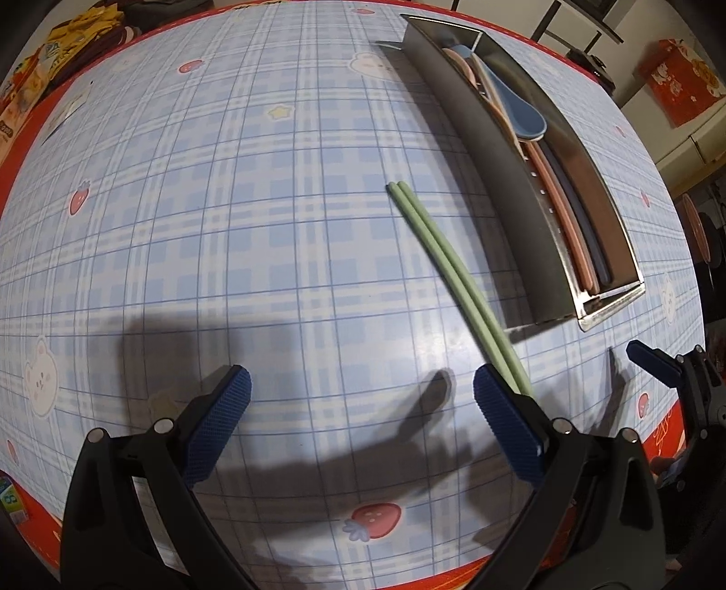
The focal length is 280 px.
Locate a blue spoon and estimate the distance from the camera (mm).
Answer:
(517, 107), 161 mm

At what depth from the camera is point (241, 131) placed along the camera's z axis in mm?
146

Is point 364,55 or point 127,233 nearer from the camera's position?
point 127,233

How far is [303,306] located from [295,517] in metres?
0.106

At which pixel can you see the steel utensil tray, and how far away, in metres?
(513, 182), 0.128 metres

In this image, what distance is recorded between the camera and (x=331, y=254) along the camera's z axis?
0.437 feet

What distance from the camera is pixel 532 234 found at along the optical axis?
0.410 feet

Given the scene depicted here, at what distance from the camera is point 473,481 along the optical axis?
0.374 feet

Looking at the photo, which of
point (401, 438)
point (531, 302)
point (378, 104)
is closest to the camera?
point (401, 438)

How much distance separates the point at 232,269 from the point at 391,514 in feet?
0.476

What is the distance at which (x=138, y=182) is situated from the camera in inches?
5.05

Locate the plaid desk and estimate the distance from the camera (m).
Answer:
[227,204], 0.132 m

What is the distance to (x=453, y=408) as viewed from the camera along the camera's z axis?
0.123 m

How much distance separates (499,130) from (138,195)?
8.67 inches

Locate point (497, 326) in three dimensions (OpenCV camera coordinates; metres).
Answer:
(0.068, 0.018, 0.130)

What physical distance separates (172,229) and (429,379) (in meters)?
0.156

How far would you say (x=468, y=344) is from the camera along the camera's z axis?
0.131 metres

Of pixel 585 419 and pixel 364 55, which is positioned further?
pixel 364 55

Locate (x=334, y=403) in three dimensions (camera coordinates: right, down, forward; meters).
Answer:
(-0.013, 0.050, 0.117)

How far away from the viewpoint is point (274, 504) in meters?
0.100
